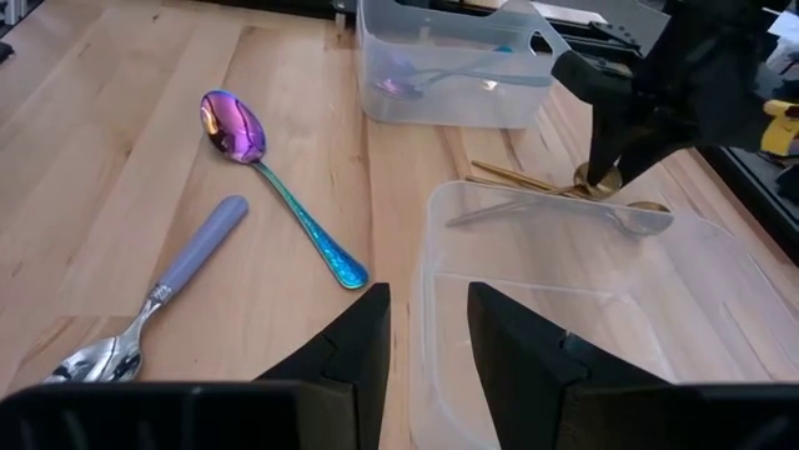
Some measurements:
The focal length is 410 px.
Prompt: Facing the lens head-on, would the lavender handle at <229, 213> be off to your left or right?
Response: Right

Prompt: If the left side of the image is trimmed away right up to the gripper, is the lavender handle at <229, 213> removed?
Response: Yes

